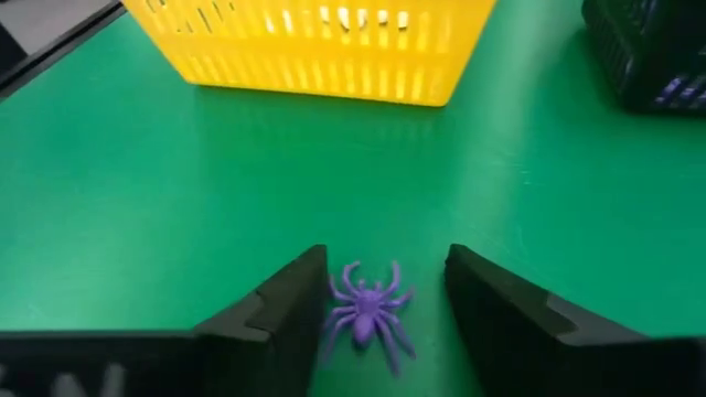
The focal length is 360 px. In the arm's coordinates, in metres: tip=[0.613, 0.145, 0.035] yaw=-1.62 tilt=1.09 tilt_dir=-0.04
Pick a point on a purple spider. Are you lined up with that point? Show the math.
Purple spider: pixel (370, 312)
Spot straight below the gripper: (390, 263)
Offset right in the picture ≈ -0.007 m
Offset up in the picture ≈ -0.016 m
Picture right, in the arm's axes = (cos(yaw), sin(yaw)) = (cos(-1.62), sin(-1.62)) = (-0.049, -0.999)
Picture up, in the arm's axes = (-sin(yaw), cos(yaw)) = (0.999, -0.049)
Move = offset right × picture right + offset up × picture up = -0.007 × (-0.049, -0.999) + (-0.016) × (0.999, -0.049) = (-0.016, 0.008) m
Target = tip + move = (0.613, 0.145) + (-0.016, 0.008) = (0.597, 0.153) m
Length of the move = √((-0.016)² + 0.008²) = 0.018 m
Lined up (within 0.02 m)? 0.018 < 0.02, so yes
